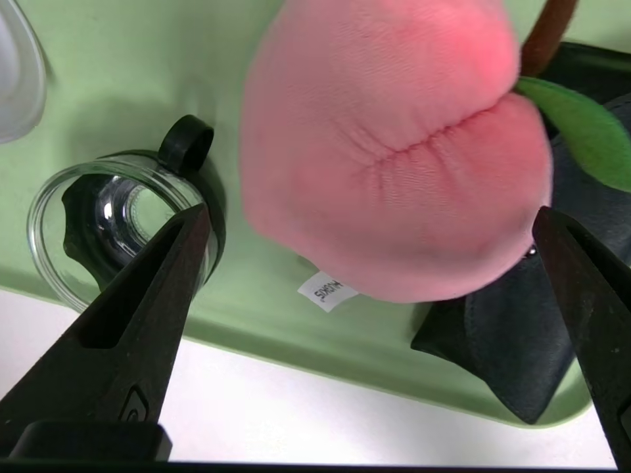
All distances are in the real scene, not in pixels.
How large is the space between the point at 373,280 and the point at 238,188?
0.332ft

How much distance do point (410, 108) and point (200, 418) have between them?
0.24 m

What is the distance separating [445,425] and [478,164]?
195 mm

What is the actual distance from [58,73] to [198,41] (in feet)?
0.23

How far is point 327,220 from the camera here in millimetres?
141

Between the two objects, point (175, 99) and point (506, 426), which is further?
point (506, 426)

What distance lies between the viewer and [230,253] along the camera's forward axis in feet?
0.76

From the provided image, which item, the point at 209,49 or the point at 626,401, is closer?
the point at 626,401

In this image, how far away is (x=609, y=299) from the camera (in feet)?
0.26

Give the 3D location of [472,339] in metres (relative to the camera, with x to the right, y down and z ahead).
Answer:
(0.077, 0.051, 0.206)

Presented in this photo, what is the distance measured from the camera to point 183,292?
101 mm

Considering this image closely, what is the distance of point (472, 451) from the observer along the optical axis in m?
0.26

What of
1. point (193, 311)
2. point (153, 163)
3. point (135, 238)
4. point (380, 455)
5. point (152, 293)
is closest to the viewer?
point (152, 293)

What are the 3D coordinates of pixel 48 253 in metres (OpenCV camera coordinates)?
(-0.116, 0.008, 0.189)

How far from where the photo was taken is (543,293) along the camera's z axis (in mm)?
188

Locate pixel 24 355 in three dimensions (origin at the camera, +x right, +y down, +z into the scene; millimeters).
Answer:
(-183, 75, 273)

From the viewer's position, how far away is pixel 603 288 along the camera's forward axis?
82 millimetres

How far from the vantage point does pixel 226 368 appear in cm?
26.0

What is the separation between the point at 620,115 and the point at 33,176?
0.27 m

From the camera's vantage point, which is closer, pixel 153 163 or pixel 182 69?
pixel 153 163

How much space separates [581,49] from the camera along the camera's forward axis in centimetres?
17.3

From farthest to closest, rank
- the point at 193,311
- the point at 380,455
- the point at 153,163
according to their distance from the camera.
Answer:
the point at 380,455
the point at 193,311
the point at 153,163

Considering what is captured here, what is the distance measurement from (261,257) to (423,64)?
0.14 metres
